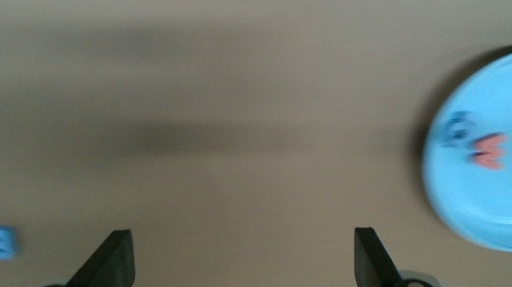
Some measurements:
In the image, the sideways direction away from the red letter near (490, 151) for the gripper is left.
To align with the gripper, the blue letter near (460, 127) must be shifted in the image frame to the left.
